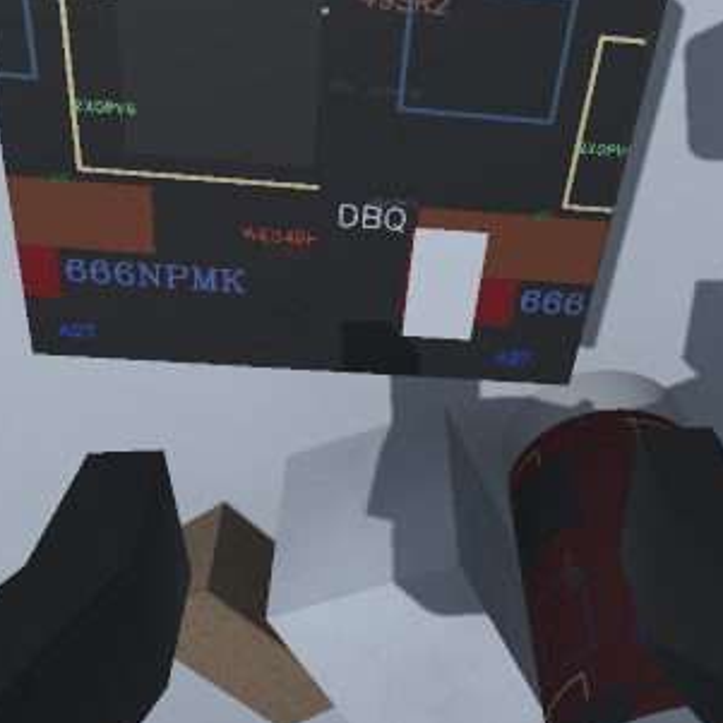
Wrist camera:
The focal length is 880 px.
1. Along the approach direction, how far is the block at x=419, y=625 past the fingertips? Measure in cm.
5.1 centimeters
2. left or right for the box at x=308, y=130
left
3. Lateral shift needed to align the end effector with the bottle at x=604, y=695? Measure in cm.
3.6 centimeters to the right
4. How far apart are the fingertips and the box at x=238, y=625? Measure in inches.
5.8 inches
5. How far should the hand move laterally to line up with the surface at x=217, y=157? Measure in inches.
1.2 inches to the left
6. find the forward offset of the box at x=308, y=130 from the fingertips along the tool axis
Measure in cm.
6.7 centimeters
